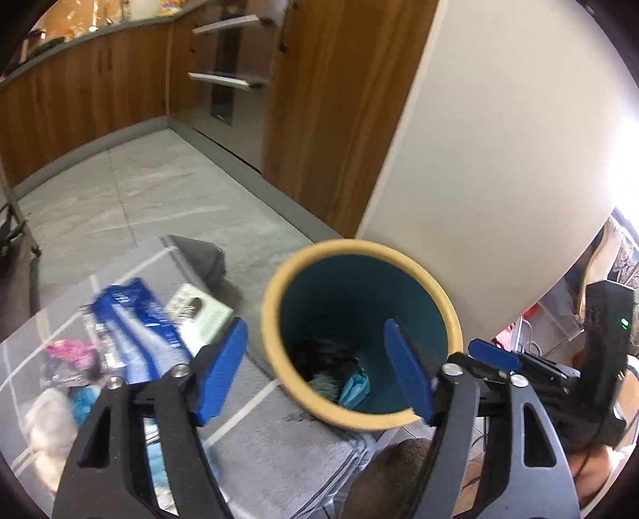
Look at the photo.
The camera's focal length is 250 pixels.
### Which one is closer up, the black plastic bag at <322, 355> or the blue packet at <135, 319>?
The blue packet.

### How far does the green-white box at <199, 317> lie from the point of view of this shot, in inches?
9.7 inches.

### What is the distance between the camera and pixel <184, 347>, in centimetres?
20.4 centimetres.

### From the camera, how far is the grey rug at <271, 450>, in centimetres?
18.4 centimetres.

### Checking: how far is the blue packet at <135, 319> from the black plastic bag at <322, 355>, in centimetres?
34.8 centimetres.

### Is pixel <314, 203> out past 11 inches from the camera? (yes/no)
Yes.

